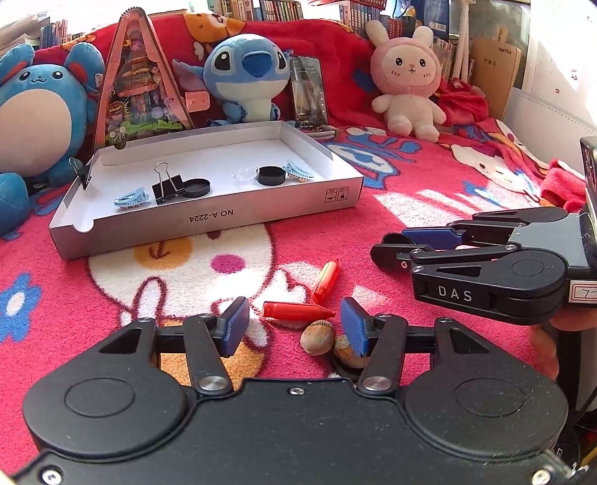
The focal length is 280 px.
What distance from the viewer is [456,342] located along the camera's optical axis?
8.2 cm

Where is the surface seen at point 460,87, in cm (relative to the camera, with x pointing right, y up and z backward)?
(45.8, 41.1, -59.7)

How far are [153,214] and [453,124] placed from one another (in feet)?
2.257

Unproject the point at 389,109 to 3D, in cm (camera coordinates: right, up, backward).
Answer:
(20.9, 28.1, -55.8)

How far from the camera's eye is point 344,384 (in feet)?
0.198

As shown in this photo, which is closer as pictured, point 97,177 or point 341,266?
point 341,266

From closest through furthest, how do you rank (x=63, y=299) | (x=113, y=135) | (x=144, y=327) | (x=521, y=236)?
(x=144, y=327), (x=521, y=236), (x=63, y=299), (x=113, y=135)

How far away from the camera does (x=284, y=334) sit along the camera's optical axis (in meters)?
0.162

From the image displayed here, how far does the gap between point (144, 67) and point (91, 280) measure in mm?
330

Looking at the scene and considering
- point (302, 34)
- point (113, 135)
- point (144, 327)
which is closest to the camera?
point (144, 327)

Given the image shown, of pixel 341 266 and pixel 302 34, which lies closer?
pixel 341 266

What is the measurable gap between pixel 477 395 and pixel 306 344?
10.9 centimetres

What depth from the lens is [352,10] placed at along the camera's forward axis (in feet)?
1.631

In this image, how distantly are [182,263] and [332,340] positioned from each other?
0.127 metres

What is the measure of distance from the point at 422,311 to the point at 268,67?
398 mm

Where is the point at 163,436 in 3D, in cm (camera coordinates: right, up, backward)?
(-2.6, -3.9, -3.9)

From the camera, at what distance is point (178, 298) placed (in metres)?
0.175

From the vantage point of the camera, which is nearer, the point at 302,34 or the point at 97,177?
the point at 97,177

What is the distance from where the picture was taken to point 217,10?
1.384ft

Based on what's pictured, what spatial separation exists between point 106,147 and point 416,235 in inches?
17.23

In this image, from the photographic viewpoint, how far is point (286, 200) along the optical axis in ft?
0.822

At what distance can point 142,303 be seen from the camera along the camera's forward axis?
16.7 centimetres

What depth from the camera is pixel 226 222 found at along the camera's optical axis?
236 mm
